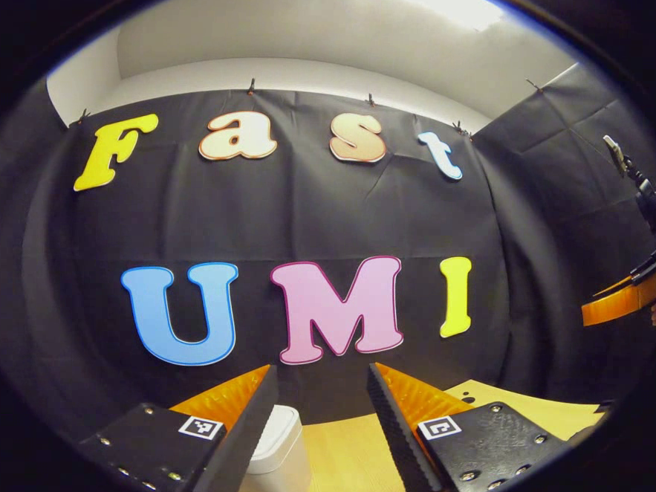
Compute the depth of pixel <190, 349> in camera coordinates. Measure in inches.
18.8 in

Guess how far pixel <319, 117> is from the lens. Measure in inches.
28.4 in

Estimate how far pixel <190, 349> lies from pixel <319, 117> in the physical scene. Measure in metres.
0.905 m

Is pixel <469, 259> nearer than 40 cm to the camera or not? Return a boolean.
False

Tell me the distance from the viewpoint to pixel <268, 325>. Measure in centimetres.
54.9 cm

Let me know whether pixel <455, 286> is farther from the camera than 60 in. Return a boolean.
False

